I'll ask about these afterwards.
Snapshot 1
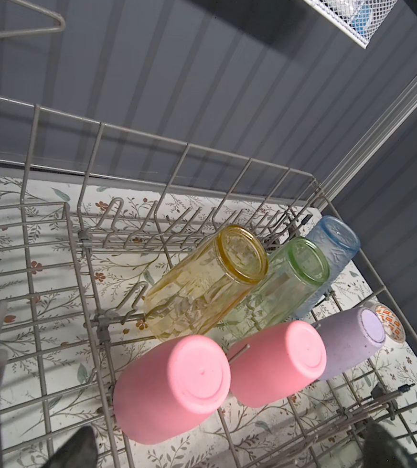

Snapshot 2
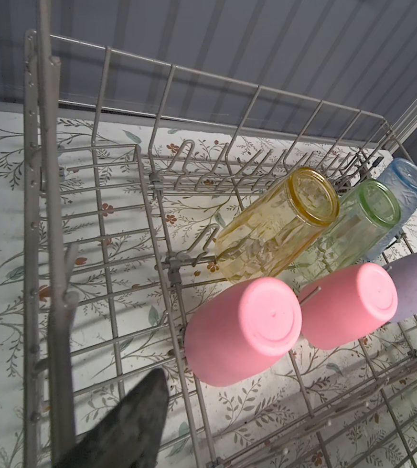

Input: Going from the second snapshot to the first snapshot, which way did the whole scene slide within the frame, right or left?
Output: left
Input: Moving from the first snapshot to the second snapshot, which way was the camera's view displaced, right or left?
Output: left
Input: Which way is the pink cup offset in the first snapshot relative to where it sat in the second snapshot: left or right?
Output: left
